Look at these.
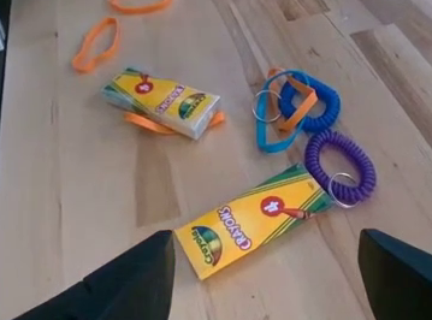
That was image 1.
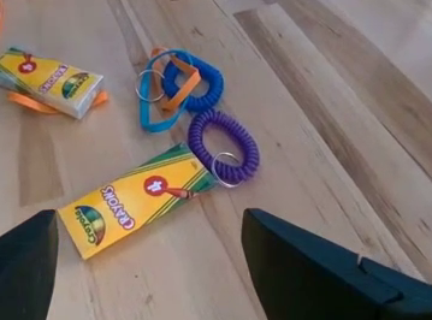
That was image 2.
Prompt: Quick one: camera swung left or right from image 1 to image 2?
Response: right

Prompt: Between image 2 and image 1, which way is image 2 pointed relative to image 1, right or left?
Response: right

